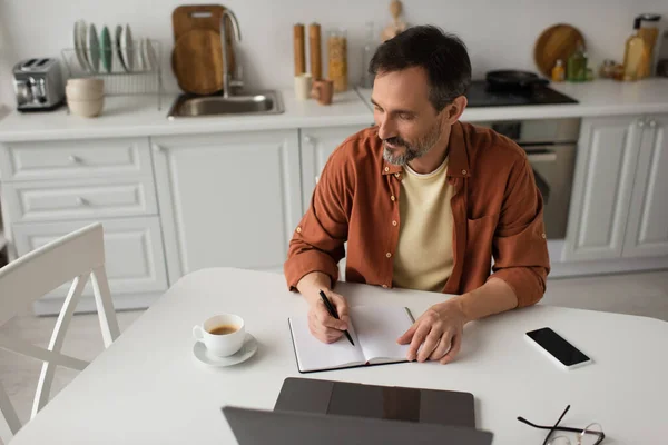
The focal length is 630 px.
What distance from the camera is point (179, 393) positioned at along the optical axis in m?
1.08

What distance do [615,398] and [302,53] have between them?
2.24m

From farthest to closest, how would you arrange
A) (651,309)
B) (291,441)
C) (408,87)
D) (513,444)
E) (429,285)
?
(651,309), (429,285), (408,87), (513,444), (291,441)

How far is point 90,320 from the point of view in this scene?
9.00 feet

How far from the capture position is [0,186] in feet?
8.70

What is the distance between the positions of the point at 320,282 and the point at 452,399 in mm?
442

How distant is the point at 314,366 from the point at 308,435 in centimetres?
37

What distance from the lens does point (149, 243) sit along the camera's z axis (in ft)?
8.86

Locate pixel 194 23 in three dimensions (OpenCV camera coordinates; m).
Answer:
(-0.64, -0.92, 2.90)

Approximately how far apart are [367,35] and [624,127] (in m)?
1.24

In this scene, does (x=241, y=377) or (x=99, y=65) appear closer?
(x=241, y=377)

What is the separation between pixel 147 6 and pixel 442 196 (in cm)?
197

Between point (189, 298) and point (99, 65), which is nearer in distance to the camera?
point (189, 298)

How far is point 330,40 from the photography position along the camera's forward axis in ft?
9.57

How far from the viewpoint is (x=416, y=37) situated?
4.40 ft

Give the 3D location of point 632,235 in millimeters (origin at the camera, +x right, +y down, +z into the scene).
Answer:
(1409, 60, 2963)

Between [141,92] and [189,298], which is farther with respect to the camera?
[141,92]

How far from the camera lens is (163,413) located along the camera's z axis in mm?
1038

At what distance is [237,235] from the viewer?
2744 millimetres

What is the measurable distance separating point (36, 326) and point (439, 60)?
7.21 feet

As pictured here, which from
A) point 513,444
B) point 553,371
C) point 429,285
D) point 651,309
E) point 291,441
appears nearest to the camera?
point 291,441

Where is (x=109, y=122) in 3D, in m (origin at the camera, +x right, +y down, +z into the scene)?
(-0.90, -0.40, 2.53)

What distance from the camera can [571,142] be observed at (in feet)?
8.94
